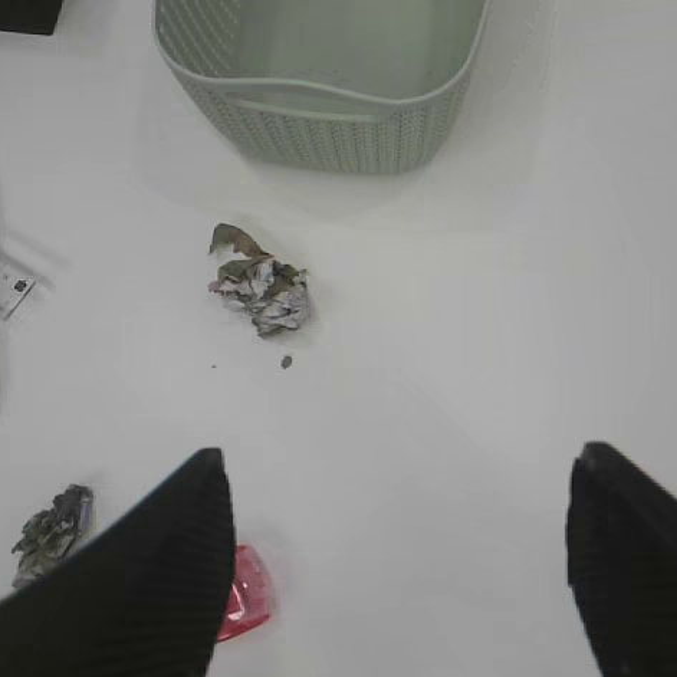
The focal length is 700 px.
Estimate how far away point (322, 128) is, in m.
0.333
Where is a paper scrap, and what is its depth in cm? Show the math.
Location: (260, 288)
Opposite edges: (220, 263), (306, 318)
Apparent size = √((306 − 220)² + (318 − 263)²) = 102 px
Physical size ≈ 5.2 cm
Depth = focal length × physical size / apparent size = 700 × 5.2 / 102 = 35.7 cm
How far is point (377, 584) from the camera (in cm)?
33.4
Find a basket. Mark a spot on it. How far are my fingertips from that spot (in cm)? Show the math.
Where the fingertips would meet: at (397, 465), depth ≈ 12.1 cm
Basket: at (322, 121), depth ≈ 32.6 cm
Ahead = object depth − fingertip depth = 32.6 − 12.1 = 20.5 cm
Right of the fingertips ≈ -3.7 cm
Down from the fingertips ≈ -11.6 cm
Distance = √(ahead² + right² + down²) = √(20.5² + (-3.7)² + (-11.6)²) = 23.8 cm
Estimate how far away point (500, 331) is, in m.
0.371
